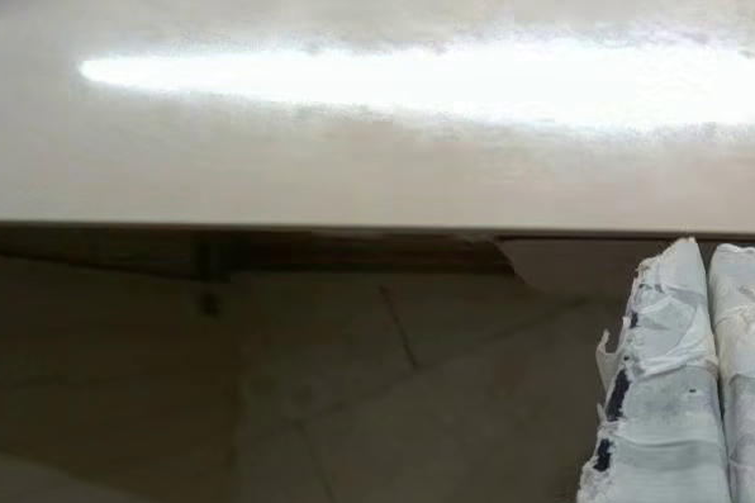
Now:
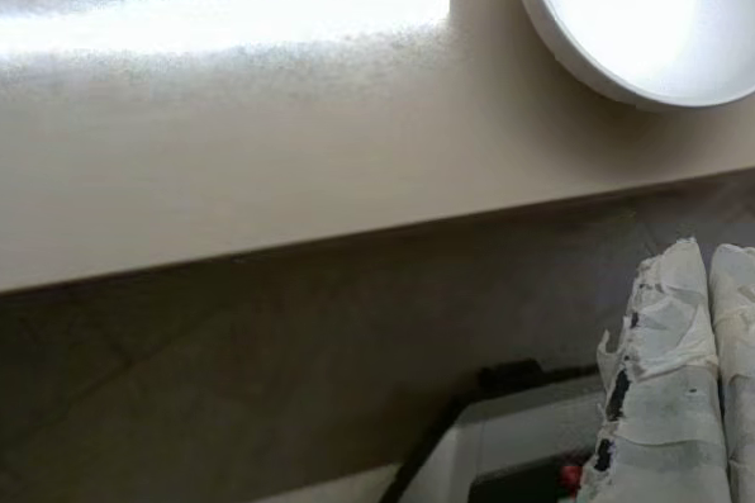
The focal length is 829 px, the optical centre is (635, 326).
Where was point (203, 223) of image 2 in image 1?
[527, 198]
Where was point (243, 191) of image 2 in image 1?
[570, 174]
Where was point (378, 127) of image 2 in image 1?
[708, 133]
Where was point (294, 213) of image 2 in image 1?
[611, 203]
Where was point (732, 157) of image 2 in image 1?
out of view
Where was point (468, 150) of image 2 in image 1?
out of view
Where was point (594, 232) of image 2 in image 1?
out of view
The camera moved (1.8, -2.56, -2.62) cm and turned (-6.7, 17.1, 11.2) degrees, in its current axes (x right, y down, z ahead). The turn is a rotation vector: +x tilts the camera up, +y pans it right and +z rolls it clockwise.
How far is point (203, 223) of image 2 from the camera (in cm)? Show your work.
Same point in image 1: (527, 198)
Lens distortion: small
Corrected for the turn = (527, 198) rotated by (6.7, -17.1, -11.2) degrees = (215, 132)
Parallax in y = 132 - 223 = -91 px
Pixels from centre = 132 - 326 = -194 px
Depth = (focal length * move down - pixels from centre * move ahead) / parallax = (829 * (-2.56) - (-194) * (-2.62)) / (-91) = (-2122.24 - 508.28) / (-91) = -2630.52 / (-91) = 28.9 cm
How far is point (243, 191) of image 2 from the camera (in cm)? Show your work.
Same point in image 1: (570, 174)
Lens distortion: small
Corrected for the turn = (570, 174) rotated by (6.7, -17.1, -11.2) degrees = (260, 98)
Parallax in y = 98 - 191 = -93 px
Pixels from centre = 98 - 326 = -228 px
Depth = (focal length * move down - pixels from centre * move ahead) / parallax = (829 * (-2.56) - (-228) * (-2.62)) / (-93) = (-2122.24 - 597.36) / (-93) = -2719.6 / (-93) = 29.2 cm
